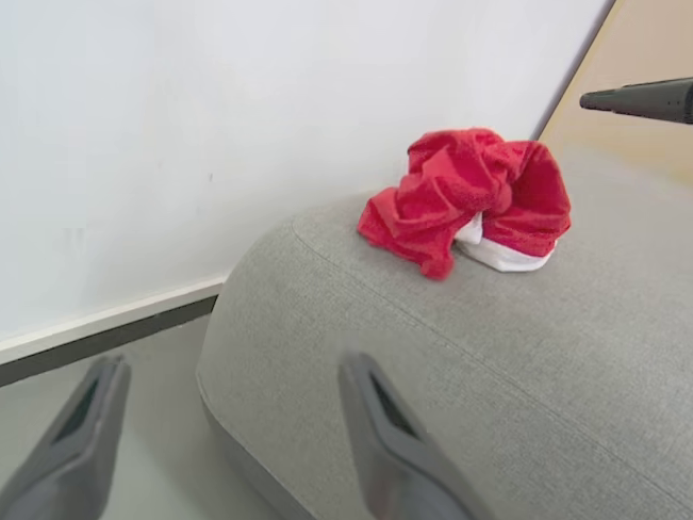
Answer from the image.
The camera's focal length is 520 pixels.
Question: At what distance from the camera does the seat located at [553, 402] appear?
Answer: About 39.9 cm.

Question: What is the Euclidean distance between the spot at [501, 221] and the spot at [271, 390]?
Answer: About 25.0 cm.

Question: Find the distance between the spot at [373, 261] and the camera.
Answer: About 47.5 cm.

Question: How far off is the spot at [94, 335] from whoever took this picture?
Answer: About 68.0 cm.

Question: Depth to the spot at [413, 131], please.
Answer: About 113.0 cm.

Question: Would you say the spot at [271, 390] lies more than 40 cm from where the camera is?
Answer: Yes.

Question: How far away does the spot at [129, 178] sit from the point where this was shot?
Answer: About 60.9 cm.

